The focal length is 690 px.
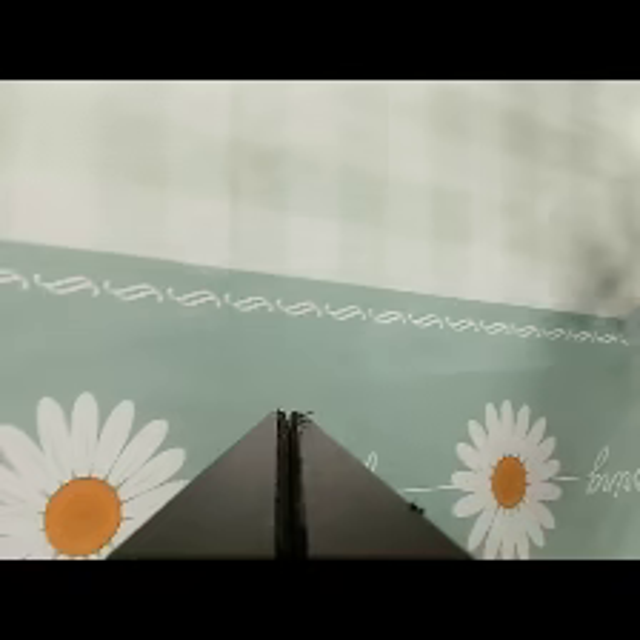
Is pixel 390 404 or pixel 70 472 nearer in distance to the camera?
pixel 70 472

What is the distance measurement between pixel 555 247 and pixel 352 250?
20.7 cm

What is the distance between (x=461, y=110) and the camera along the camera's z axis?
50.3cm

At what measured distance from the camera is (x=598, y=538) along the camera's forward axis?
560mm

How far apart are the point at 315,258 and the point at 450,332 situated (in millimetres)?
122

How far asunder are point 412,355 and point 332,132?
0.156 meters

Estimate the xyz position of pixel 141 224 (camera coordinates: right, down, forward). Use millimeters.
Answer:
(-83, -57, 365)

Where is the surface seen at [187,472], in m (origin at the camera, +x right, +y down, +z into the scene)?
(-0.060, 0.076, 0.370)

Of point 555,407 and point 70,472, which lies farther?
point 555,407

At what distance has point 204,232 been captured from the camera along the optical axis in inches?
15.15

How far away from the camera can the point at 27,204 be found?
1.094 feet

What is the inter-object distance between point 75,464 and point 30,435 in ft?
0.087

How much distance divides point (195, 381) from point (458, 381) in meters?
0.202

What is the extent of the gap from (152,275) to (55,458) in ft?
0.346

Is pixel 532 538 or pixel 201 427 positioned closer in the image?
pixel 201 427

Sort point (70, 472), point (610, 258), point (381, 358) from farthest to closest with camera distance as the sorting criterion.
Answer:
point (610, 258), point (381, 358), point (70, 472)

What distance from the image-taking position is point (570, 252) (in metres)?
0.564

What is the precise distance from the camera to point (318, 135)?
43.2 centimetres

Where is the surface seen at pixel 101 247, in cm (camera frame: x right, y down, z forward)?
(-10.1, -4.3, 35.3)

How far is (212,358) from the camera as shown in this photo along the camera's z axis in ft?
1.256

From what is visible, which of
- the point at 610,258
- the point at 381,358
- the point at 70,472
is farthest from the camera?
the point at 610,258

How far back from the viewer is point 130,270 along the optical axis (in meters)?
0.360

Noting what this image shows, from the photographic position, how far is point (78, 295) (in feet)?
1.131
